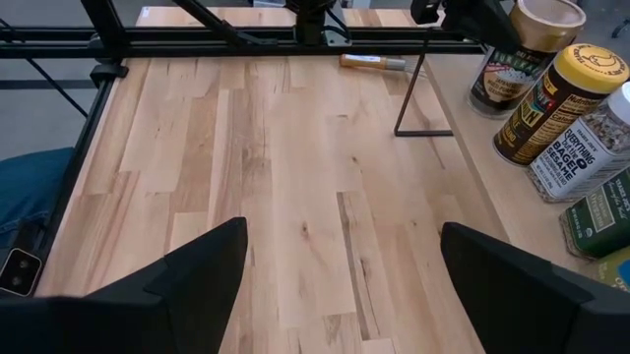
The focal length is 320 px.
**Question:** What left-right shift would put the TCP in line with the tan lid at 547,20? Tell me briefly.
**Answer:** My estimate is 8.0 inches to the right.

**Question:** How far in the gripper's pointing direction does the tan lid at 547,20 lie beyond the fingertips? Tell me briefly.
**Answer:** Around 9.0 inches to go.

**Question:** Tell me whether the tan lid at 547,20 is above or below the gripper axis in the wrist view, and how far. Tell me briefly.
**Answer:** Estimate: 3.6 inches up.

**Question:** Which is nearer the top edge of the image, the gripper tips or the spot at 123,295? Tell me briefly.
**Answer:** The gripper tips are nearer the top of the image than the spot at 123,295.

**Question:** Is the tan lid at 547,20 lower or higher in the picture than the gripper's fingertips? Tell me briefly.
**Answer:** In the picture, the tan lid at 547,20 appears higher than the gripper's fingertips.

